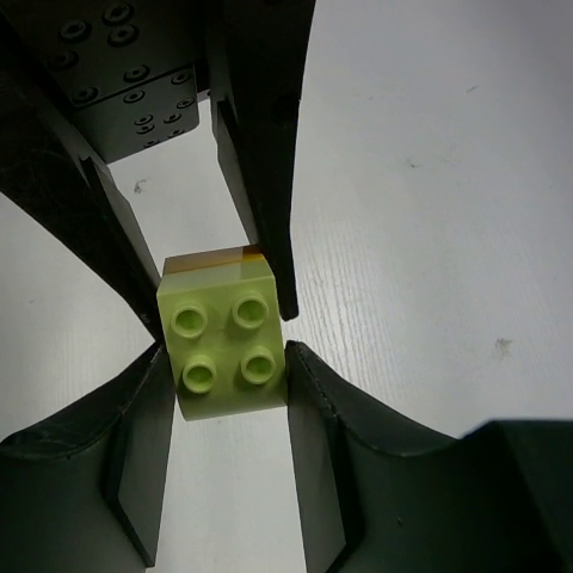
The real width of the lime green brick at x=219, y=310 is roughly 3 centimeters.
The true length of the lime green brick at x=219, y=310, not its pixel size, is 4 centimeters.
